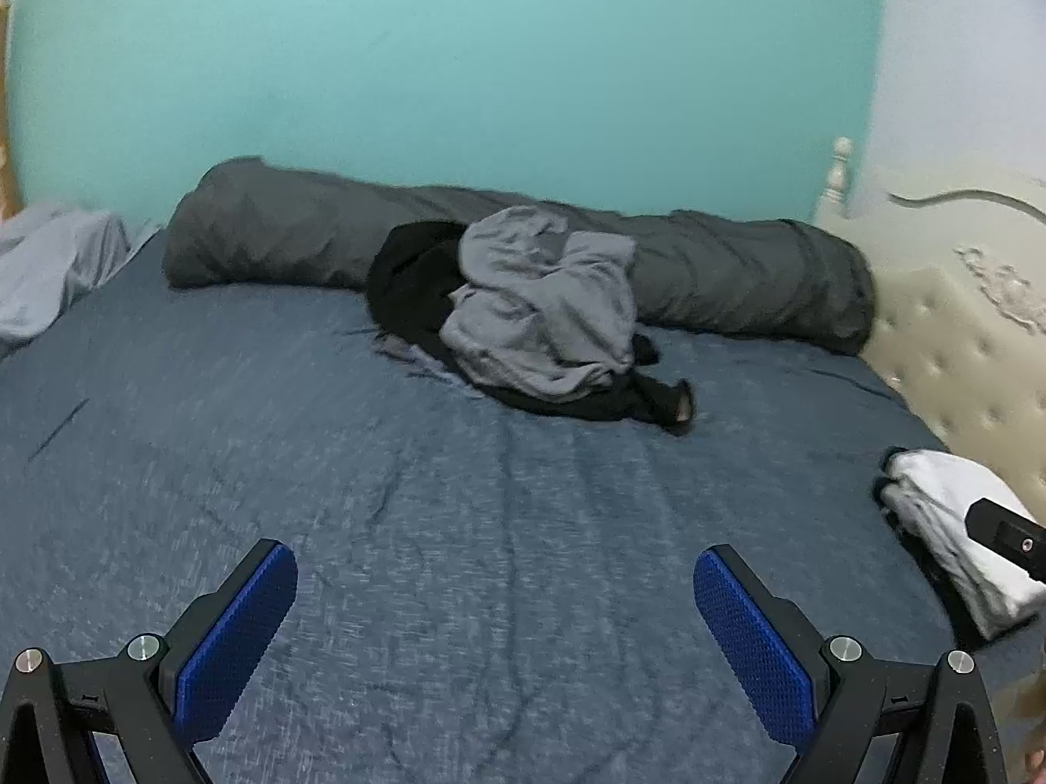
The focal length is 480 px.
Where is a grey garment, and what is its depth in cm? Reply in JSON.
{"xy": [542, 321], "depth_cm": 74.2}
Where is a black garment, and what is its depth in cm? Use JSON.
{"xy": [412, 278], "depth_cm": 87.0}
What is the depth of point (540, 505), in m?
0.569
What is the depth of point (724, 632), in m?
0.091
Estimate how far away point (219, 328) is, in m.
0.790
